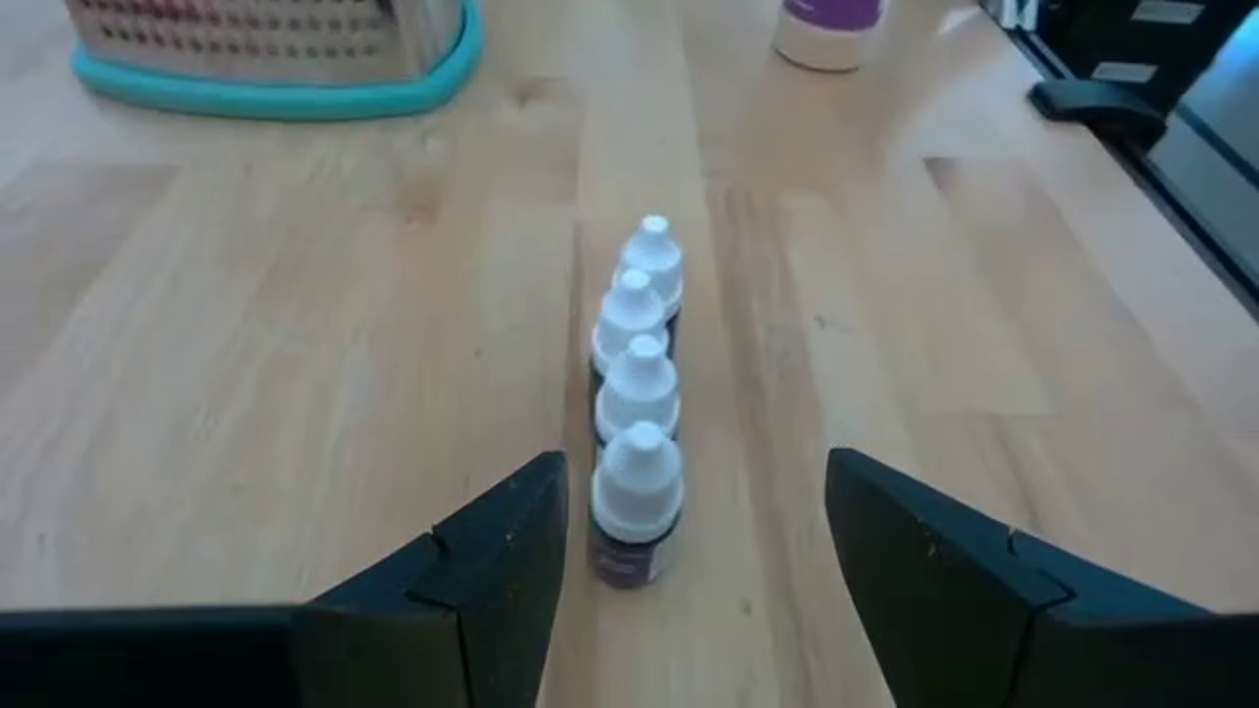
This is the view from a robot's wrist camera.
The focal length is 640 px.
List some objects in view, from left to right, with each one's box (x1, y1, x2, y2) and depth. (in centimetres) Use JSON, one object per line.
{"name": "beige plastic basket", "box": [65, 0, 462, 87], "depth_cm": 23.4}
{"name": "small white-capped bottle", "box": [590, 421, 685, 588], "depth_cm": 11.3}
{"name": "small white-capped bottle", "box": [592, 269, 669, 378], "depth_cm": 14.0}
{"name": "small white-capped bottle", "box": [594, 336, 681, 444], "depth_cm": 12.6}
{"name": "small white-capped bottle", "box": [618, 214, 683, 352], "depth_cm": 14.8}
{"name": "black plastic device", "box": [1029, 79, 1167, 148], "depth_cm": 29.6}

